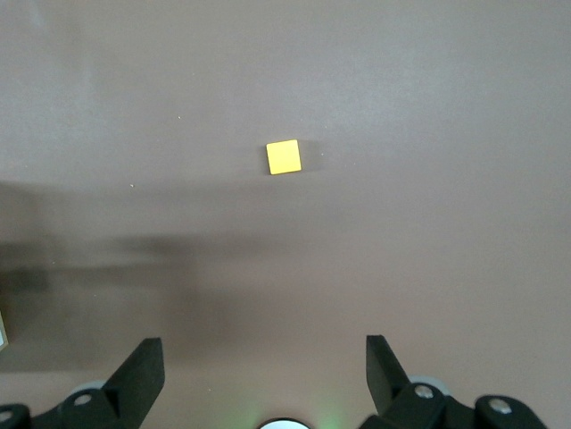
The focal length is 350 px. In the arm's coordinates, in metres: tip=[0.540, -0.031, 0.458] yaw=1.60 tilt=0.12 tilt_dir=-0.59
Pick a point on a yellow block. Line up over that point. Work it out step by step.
Yellow block: at (284, 160)
Spot straight below the gripper: (296, 195)
Gap right in the picture ≈ -0.018 m
Gap up in the picture ≈ 0.064 m
Picture right, in the arm's axes = (cos(yaw), sin(yaw)) = (cos(1.60), sin(1.60)) = (-0.029, 1.000)
Picture up, in the arm's axes = (-sin(yaw), cos(yaw)) = (-1.000, -0.029)
Move = gap right × picture right + gap up × picture up = -0.018 × (-0.029, 1.000) + 0.064 × (-1.000, -0.029) = (-0.063, -0.020) m
Target = tip + move = (0.540, -0.031) + (-0.063, -0.020) = (0.477, -0.051) m
Distance to move = √((-0.063)² + (-0.020)²) = 0.066 m
Lined up before the move (within 0.02 m)? 0.066 ≥ 0.02, so no
